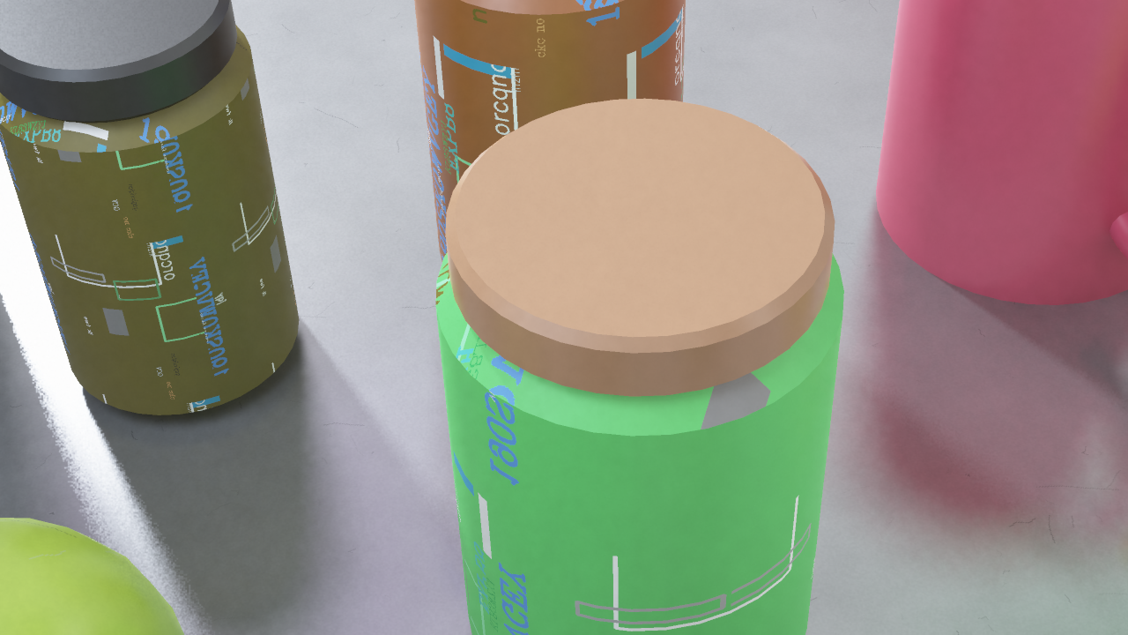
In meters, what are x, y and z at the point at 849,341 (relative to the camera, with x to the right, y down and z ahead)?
(0.079, 0.007, 0.488)

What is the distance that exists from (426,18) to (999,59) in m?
0.147

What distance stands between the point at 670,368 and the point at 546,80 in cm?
14.0

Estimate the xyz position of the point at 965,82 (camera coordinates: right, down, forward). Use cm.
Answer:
(10.6, -6.2, 46.0)

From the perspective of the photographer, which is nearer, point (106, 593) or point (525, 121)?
point (106, 593)

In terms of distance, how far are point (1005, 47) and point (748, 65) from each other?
149mm

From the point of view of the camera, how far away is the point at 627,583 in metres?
0.349

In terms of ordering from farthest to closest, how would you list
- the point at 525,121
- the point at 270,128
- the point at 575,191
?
the point at 270,128 → the point at 525,121 → the point at 575,191

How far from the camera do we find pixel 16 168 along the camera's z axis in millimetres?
422

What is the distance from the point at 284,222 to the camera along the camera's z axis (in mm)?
532

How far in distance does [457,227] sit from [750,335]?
60mm

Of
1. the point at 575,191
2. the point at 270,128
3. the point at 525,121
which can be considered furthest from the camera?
the point at 270,128

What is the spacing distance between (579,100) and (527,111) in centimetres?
1.3

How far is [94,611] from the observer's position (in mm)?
340

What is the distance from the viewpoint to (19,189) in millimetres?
428

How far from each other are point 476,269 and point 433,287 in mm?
187

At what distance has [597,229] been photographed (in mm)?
330

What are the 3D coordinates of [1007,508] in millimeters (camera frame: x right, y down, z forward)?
(112, 48, 443)

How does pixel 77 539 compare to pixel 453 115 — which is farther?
pixel 453 115

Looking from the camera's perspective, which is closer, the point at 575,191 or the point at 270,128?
the point at 575,191

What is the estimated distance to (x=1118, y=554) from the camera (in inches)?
16.97

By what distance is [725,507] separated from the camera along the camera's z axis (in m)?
0.338

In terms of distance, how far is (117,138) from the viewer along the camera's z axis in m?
0.405
